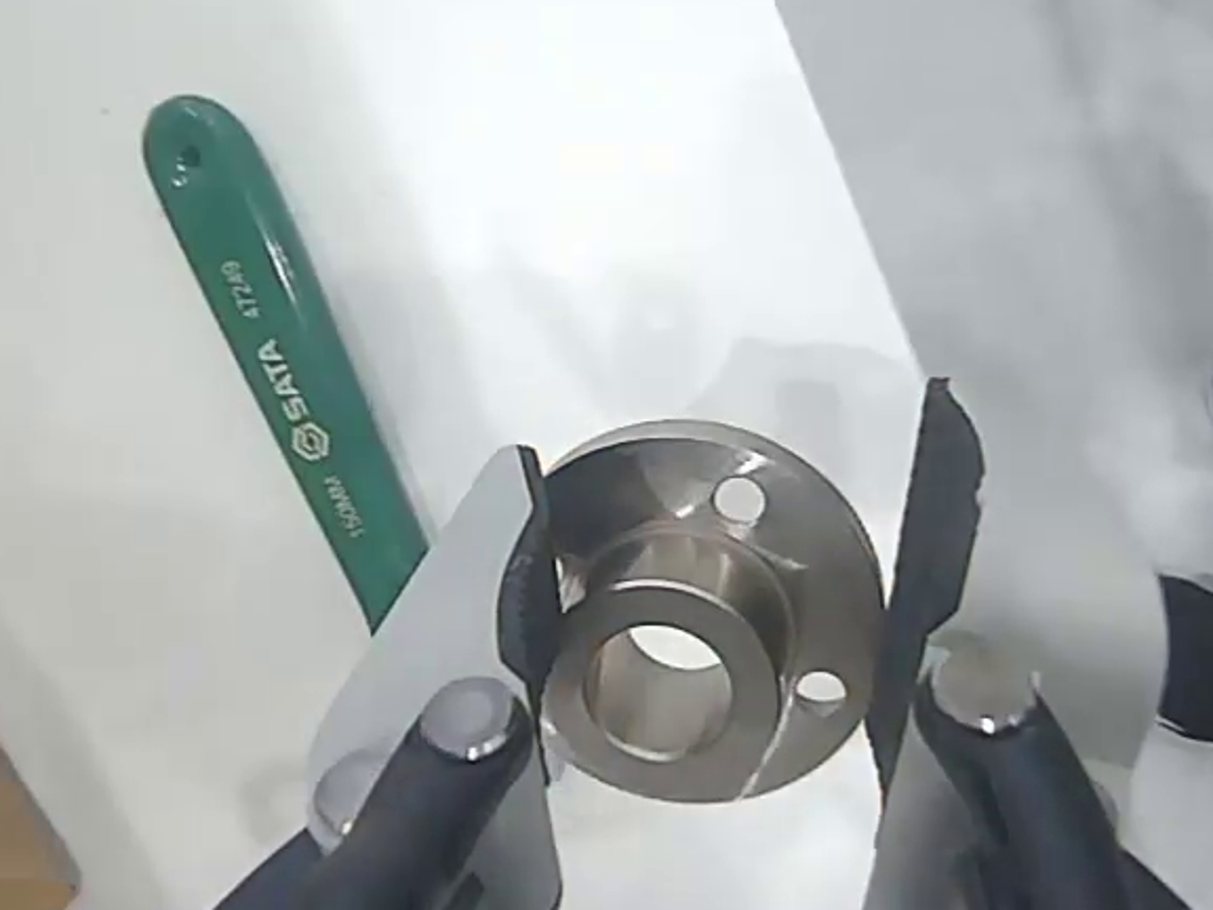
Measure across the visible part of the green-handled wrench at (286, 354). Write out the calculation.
Real size: about 2.1 cm
Endpoints: (242, 376), (340, 328)
Size in pixels = sqrt((340 - 242)^2 + (376 - 328)^2) = 109 px
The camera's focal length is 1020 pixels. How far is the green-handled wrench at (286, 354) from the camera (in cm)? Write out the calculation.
Distance from the camera = focal length * real size / size in pixels = 1020 * 2.1 / 109 = 19.7 cm
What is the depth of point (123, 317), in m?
0.207
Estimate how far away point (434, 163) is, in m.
0.186
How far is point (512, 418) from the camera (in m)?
0.199
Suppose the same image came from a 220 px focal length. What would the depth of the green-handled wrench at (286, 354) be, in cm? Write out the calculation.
Distance from the camera = focal length * real size / size in pixels = 220 * 2.1 / 109 = 4.2 cm
